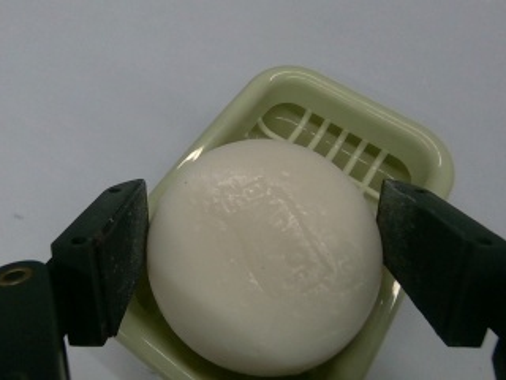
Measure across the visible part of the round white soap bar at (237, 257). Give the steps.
Physical size ≈ 5.5 cm
Opposite edges: (147, 257), (380, 257)
Apparent size = 380 - 147 = 233 px
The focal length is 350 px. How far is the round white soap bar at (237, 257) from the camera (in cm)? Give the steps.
Distance = focal length * physical size / apparent size = 350 * 5.5 / 233 = 8.3 cm
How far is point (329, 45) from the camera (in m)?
0.19
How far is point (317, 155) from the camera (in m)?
0.09
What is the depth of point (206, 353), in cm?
7.5
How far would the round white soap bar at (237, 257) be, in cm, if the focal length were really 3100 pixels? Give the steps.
Distance = focal length * physical size / apparent size = 3100 * 5.5 / 233 = 73.2 cm
